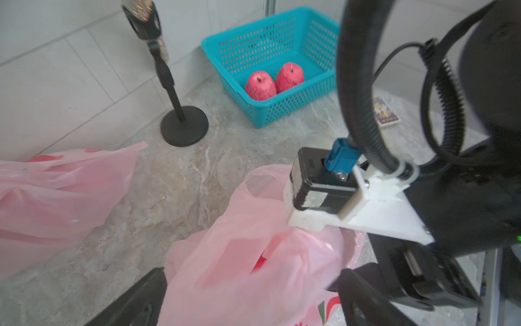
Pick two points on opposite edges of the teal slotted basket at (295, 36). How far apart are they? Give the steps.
True size ~ 25.3 cm
Opposite edges: (261, 19), (305, 104)
Apparent size = sqrt((305 - 261)**2 + (104 - 19)**2) = 96 px
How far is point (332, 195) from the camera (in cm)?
11.4
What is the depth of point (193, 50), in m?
0.465
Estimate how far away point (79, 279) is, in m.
0.291
